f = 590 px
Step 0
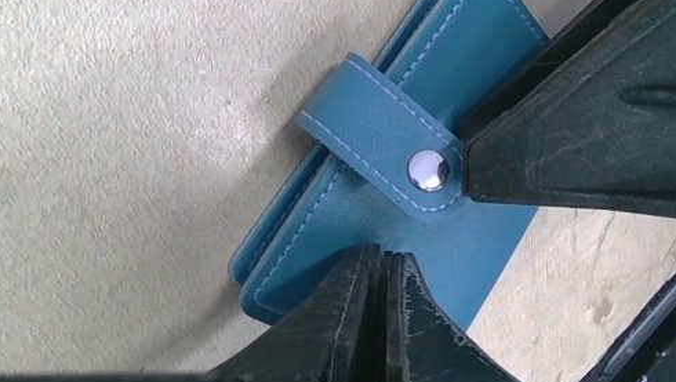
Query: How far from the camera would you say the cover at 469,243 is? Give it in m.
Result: 0.169 meters.
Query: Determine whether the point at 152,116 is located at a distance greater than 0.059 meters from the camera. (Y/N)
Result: Y.
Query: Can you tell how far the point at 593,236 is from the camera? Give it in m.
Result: 0.232 meters.
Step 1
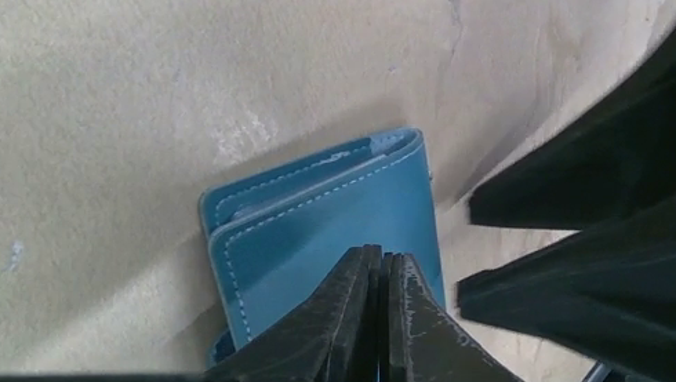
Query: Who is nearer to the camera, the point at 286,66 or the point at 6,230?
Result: The point at 6,230.
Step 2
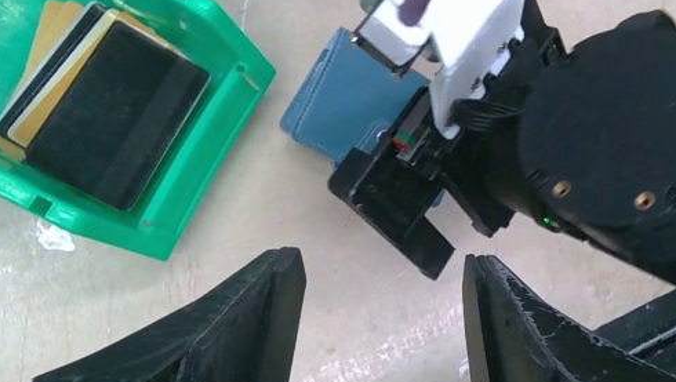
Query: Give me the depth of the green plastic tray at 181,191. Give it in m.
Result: 0.315 meters.
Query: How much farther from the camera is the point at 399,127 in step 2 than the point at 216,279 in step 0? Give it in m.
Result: 0.094 meters.
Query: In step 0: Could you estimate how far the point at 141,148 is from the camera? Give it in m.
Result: 0.135 meters.
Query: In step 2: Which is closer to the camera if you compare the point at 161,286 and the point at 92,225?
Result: The point at 92,225.
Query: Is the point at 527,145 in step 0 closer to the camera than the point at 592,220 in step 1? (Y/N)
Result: Y.
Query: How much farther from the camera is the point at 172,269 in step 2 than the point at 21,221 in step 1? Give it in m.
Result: 0.210 meters.
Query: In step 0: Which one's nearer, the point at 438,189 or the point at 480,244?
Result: The point at 438,189.
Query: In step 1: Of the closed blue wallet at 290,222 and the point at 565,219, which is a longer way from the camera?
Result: The point at 565,219.
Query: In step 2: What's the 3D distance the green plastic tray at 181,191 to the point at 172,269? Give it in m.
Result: 0.061 meters.
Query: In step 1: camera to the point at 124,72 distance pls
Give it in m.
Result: 0.148 meters.
